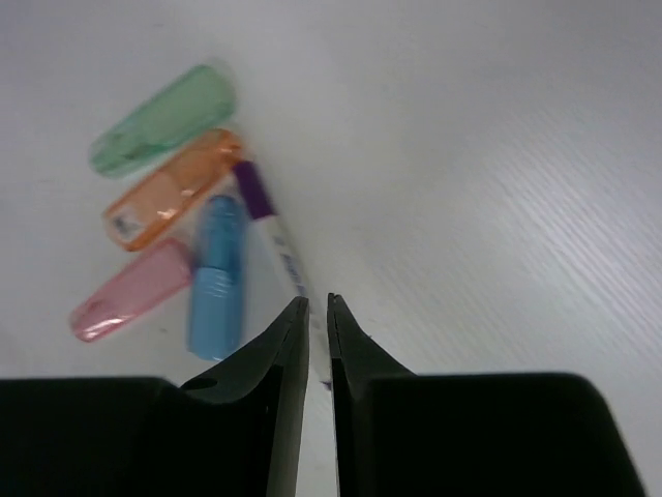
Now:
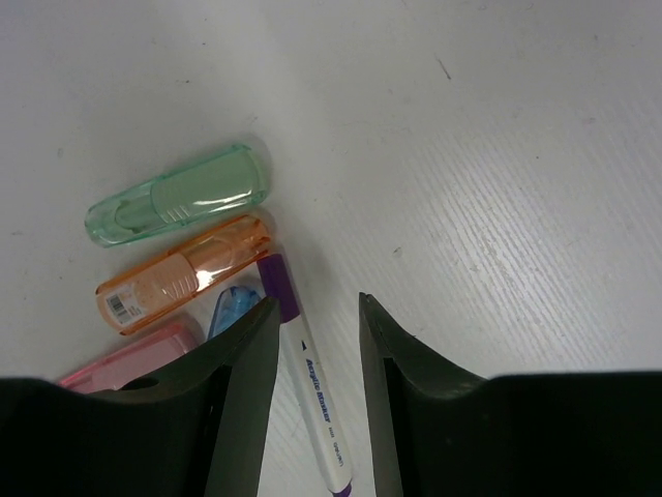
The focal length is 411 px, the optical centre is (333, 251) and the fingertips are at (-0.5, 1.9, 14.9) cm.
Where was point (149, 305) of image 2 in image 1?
[146, 222]
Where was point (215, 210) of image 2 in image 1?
[192, 128]
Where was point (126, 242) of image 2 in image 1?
[124, 170]
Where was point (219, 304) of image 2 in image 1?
[204, 213]
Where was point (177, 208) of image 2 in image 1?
[161, 132]
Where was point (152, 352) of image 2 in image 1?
[154, 264]
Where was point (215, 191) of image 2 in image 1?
[190, 110]
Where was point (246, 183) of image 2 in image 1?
[212, 97]
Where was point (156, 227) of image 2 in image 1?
[145, 151]
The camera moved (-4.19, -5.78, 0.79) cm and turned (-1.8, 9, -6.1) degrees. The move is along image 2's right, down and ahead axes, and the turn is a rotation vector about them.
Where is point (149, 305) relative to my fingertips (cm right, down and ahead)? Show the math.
Match in image 1: (146, 222)
Lens distortion: small
Corrected for the turn = (146, 222) rotated by (1.8, -9, 6.1) degrees = (66, 181)
Disparity in y = 181 − 305 = -124 px
Pixels from centre = 181 − 251 = -70 px
Depth = (focal length × move down − pixels from centre × move ahead) ÷ disparity = (411 × (-5.78) − (-70) × 0.79) ÷ (-124) = (-2375.58 − (-55.3)) ÷ (-124) = -2320.28 ÷ (-124) = 18.7 cm
Right of the camera = (x − centre x) × depth ÷ focal length = (149 − 333) × 18.7 ÷ 411 = -8.4 cm
Down from the camera = (y − centre y) × depth ÷ focal length = (305 − 251) × 18.7 ÷ 411 = 2.5 cm
Offset = (right, down, depth) − fingertips = (-8.4, 2.5, 18.7) − (-0.5, 1.9, 14.9) = (-7.9, 0.6, 3.8) cm
Between the fingers? no
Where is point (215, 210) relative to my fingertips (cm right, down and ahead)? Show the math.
Match in image 1: (192, 128)
Lens distortion: small
Corrected for the turn = (192, 128) rotated by (1.8, -9, 6.1) degrees = (129, 86)
Disparity in y = 86 − 210 = -124 px
Pixels from centre = 86 − 251 = -165 px
Depth = (focal length × move down − pixels from centre × move ahead) ÷ disparity = (411 × (-5.78) − (-165) × 0.79) ÷ (-124) = (-2375.58 − (-130.35)) ÷ (-124) = -2245.23 ÷ (-124) = 18.1 cm
Right of the camera = (x − centre x) × depth ÷ focal length = (215 − 333) × 18.1 ÷ 411 = -5.2 cm
Down from the camera = (y − centre y) × depth ÷ focal length = (210 − 251) × 18.1 ÷ 411 = -1.8 cm
Offset = (right, down, depth) − fingertips = (-5.2, -1.8, 18.1) − (-0.5, 1.9, 14.9) = (-4.7, -3.7, 3.2) cm
Between the fingers? no
